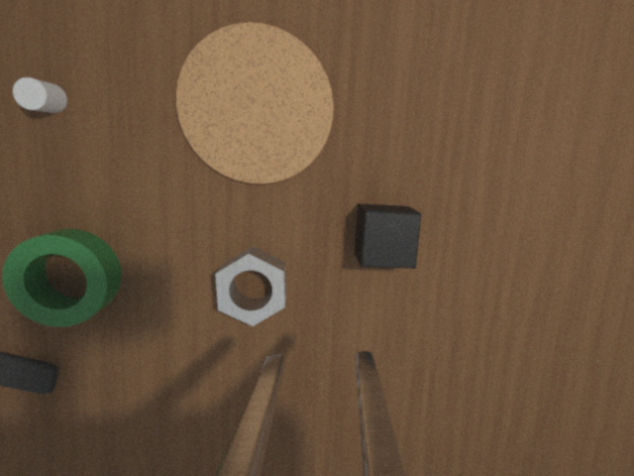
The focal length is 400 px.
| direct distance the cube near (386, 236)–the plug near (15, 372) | 23.6 cm. |
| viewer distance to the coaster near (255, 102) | 23.4 cm. |
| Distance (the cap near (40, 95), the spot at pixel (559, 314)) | 34.0 cm. |
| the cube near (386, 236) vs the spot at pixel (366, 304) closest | The cube near (386, 236). |
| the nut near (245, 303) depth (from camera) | 25.1 cm. |
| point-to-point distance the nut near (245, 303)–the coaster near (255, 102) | 11.9 cm. |
